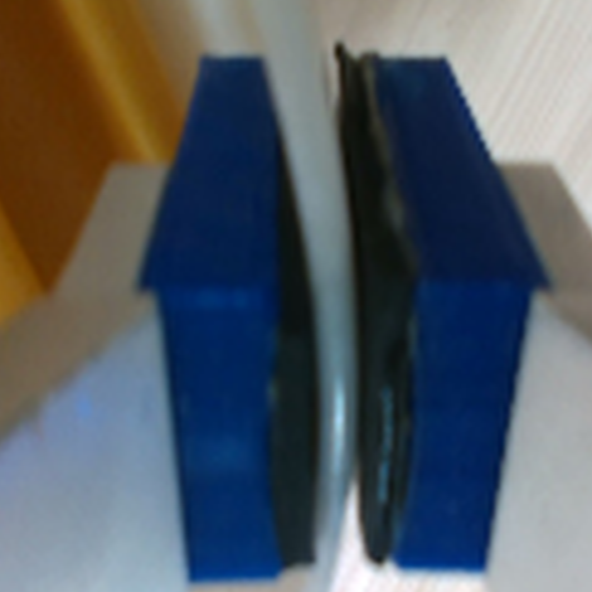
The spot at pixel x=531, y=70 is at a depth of 5.1 inches.
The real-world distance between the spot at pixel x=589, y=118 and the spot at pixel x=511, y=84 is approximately 0.8 inches.
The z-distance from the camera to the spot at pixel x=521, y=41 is 5.0 inches.
